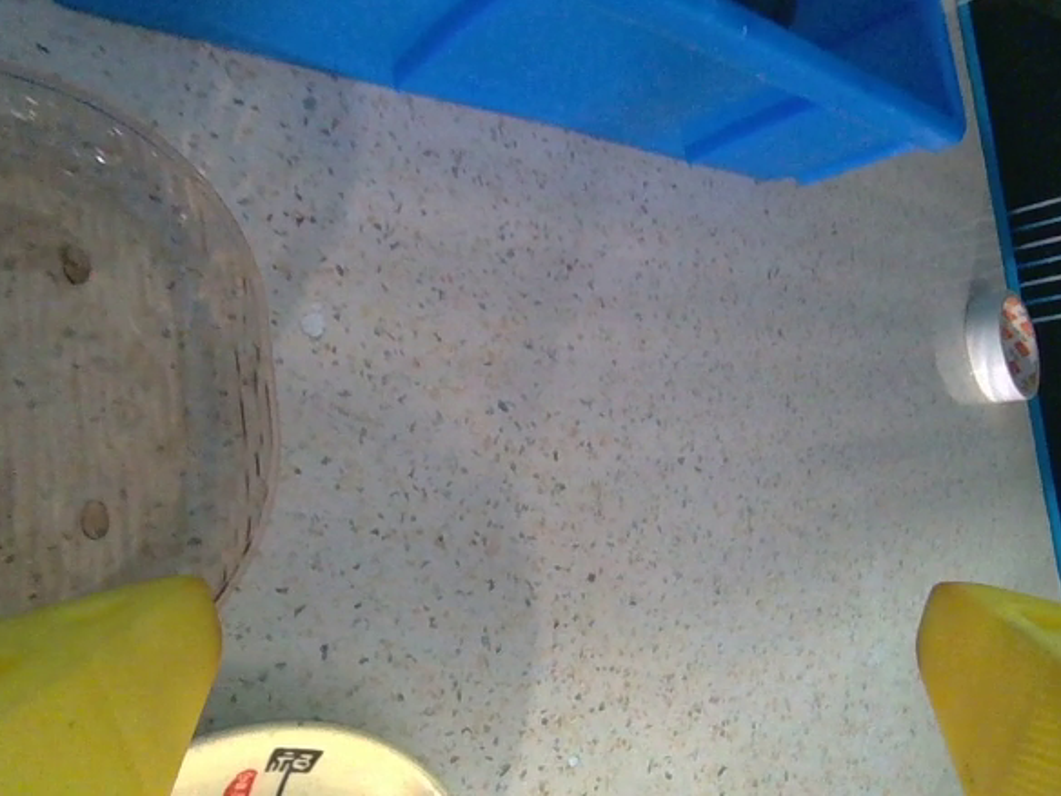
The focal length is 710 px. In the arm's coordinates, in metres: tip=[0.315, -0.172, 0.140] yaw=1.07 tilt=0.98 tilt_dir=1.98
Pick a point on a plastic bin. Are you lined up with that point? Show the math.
Plastic bin: at (520, 33)
Spot straight below the gripper: (245, 575)
Error right in the image ≈ 0.043 m
Error up in the image ≈ 0.155 m
Image right, in the arm's axes = (cos(yaw), sin(yaw)) = (cos(1.07), sin(1.07)) = (0.480, 0.877)
Image up, in the arm's axes = (-sin(yaw), cos(yaw)) = (-0.877, 0.480)
Move = error right * image right + error up * image up = 0.043 * (0.480, 0.877) + 0.155 * (-0.877, 0.480) = (-0.115, 0.112) m
Target = tip + move = (0.315, -0.172) + (-0.115, 0.112) = (0.200, -0.060) m
Distance to move = sqrt((-0.115)^2 + 0.112^2) = 0.161 m
Lined up (within 0.02 m)? 0.161 >= 0.02, so no
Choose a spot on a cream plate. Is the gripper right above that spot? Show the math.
Cream plate: at (366, 771)
Spot straight below the gripper: (245, 575)
Error right in the image ≈ 0.032 m
Error up in the image ≈ -0.051 m
Image right, in the arm's axes = (cos(yaw), sin(yaw)) = (cos(1.07), sin(1.07)) = (0.480, 0.877)
Image up, in the arm's axes = (-sin(yaw), cos(yaw)) = (-0.877, 0.480)
Move = error right * image right + error up * image up = 0.032 * (0.480, 0.877) + (-0.051) * (-0.877, 0.480) = (0.060, 0.004) m
Target = tip + move = (0.315, -0.172) + (0.060, 0.004) = (0.375, -0.168) m
Distance to move = sqrt(0.060^2 + 0.004^2) = 0.060 m
Lined up (within 0.02 m)? 0.060 >= 0.02, so no
